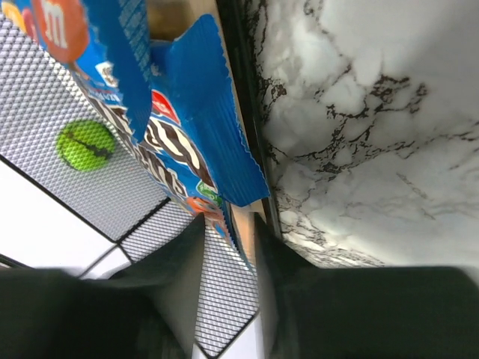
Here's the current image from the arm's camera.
Prompt: Looking at the image, is the packet @ x=165, y=93 situated on the gripper's left or right? Reply in plain English.
Response: For alignment with the packet @ x=165, y=93, the direction of travel is left.

Prompt: How far does the packet @ x=165, y=93 lie from the point of view of this shot? Reply in plain English.
Response: Looking through the camera, the packet @ x=165, y=93 is about 75 mm away.

